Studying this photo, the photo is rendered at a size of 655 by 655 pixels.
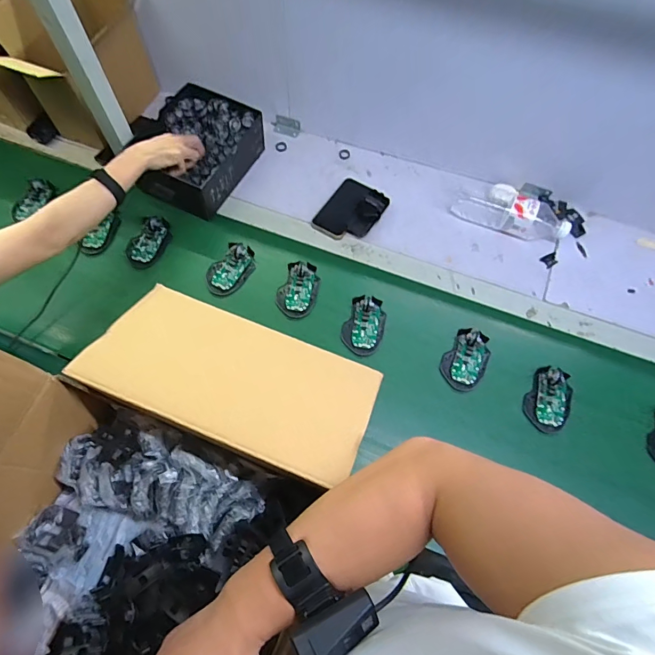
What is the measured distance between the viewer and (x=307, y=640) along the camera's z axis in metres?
0.270

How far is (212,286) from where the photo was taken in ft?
2.517

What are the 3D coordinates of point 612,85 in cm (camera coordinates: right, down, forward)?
(54.3, -45.5, 85.3)

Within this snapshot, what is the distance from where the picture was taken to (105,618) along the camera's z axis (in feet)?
1.340

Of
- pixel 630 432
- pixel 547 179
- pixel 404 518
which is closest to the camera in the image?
pixel 404 518

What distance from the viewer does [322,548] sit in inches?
12.16

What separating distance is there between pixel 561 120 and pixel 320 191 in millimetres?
581

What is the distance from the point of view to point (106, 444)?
1.594ft

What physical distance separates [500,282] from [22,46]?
1.016 meters

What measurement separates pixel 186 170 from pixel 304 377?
545mm

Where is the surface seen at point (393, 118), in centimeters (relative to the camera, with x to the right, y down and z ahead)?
(16.9, -54.1, 113.3)

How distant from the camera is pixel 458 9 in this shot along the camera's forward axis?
915 mm

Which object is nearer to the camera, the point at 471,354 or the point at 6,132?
the point at 471,354

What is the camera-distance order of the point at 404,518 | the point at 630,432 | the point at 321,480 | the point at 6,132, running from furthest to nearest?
the point at 6,132
the point at 630,432
the point at 321,480
the point at 404,518

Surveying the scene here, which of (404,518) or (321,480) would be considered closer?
(404,518)

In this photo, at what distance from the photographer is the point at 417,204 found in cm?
87.7

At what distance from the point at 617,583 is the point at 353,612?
0.603ft

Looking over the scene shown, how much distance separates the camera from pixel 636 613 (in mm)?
178

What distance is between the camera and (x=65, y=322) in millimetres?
714

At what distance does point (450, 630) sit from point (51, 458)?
498 millimetres

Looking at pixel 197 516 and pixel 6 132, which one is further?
pixel 6 132

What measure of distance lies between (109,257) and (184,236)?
0.152m

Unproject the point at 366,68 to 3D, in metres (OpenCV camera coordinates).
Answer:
(0.088, -0.614, 1.047)
